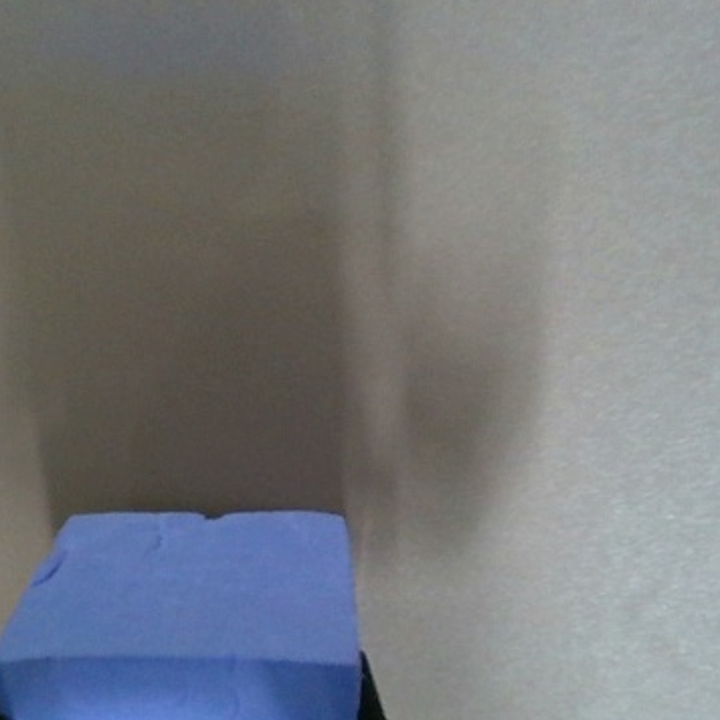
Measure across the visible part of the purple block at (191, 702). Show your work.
Physical size ≈ 5.6 cm
Opposite edges: (1, 702), (356, 702)
Size in pixels = 356 - 1 = 355 px
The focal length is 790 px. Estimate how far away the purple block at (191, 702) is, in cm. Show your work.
Distance from the camera = focal length × physical size / size in pixels = 790 × 5.6 / 355 = 12.5 cm
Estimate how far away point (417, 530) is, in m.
0.164
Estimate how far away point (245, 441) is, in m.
0.168
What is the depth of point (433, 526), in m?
0.163
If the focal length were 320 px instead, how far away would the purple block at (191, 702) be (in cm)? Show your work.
Distance from the camera = focal length × physical size / size in pixels = 320 × 5.6 / 355 = 5.0 cm
